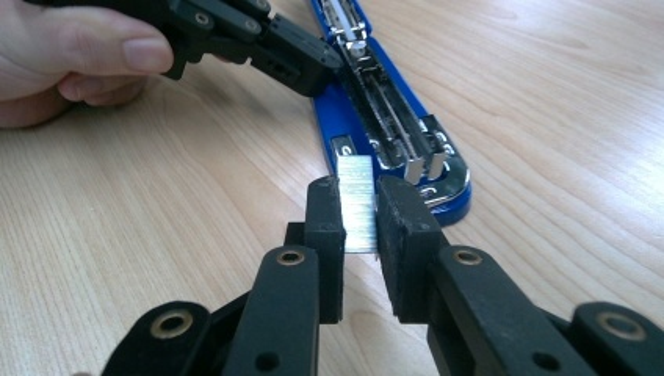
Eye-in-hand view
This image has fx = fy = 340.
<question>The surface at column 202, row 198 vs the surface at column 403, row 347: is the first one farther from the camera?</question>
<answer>yes</answer>
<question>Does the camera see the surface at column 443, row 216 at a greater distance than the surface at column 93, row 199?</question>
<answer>no</answer>
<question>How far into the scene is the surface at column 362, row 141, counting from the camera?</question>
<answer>about 15.3 cm</answer>
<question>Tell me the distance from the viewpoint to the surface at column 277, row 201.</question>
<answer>about 16.0 cm</answer>
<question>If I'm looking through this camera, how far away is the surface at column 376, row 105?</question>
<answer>about 15.3 cm</answer>
